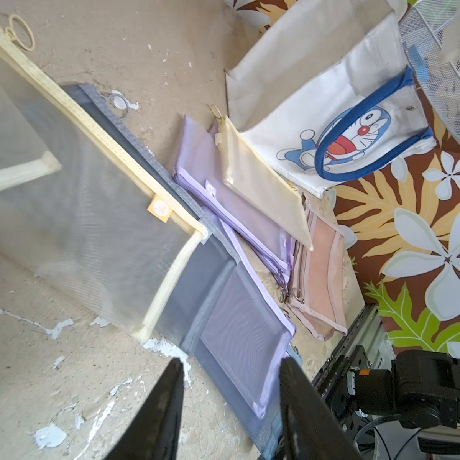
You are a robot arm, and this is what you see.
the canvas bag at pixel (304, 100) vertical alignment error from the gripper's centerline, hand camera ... Up 73 mm.
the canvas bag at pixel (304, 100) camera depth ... 361 mm.
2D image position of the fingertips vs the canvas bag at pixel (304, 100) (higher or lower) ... Lower.
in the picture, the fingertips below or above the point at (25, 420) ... Above.
